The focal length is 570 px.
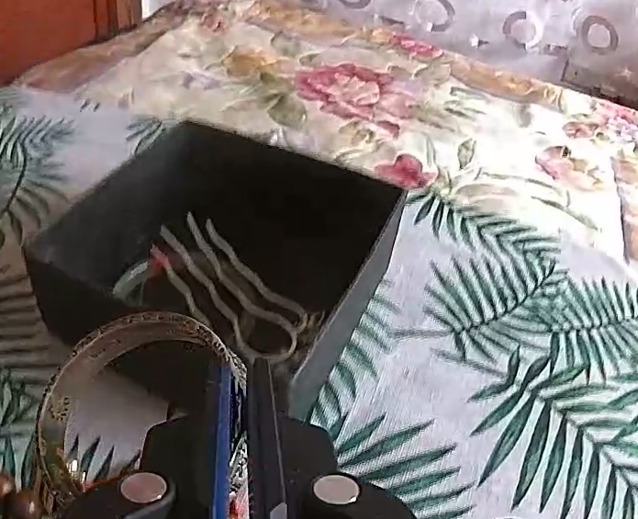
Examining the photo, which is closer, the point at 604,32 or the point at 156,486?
the point at 156,486

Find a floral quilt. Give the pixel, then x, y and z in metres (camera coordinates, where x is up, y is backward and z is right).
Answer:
(333, 86), at (0.356, -1.139, 0.036)

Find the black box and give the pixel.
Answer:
[95, 279]

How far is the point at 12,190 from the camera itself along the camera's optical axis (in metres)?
0.33

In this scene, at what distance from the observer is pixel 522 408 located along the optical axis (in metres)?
0.25

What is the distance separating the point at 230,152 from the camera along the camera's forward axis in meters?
0.29

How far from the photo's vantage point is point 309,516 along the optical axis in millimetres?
78

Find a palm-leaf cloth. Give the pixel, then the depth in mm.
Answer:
[563,371], 267 mm

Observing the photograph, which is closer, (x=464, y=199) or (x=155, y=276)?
(x=155, y=276)

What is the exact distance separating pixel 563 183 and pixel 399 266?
76.7 cm

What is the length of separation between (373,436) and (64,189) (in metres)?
0.24

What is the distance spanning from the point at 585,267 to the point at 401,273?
0.411 ft

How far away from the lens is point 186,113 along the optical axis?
963 mm

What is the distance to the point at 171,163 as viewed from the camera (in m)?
0.30

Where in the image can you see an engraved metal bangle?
[95, 353]

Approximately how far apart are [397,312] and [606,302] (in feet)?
0.44

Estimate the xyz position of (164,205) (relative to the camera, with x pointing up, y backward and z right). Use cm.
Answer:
(3.0, -30.2, -8.4)

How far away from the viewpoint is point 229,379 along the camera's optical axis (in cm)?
11.4

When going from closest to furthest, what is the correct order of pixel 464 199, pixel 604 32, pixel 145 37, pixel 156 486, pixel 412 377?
1. pixel 156 486
2. pixel 412 377
3. pixel 464 199
4. pixel 145 37
5. pixel 604 32

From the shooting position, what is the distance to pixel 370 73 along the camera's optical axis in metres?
1.20

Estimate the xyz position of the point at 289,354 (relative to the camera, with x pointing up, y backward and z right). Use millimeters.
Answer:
(-41, -245, -12)
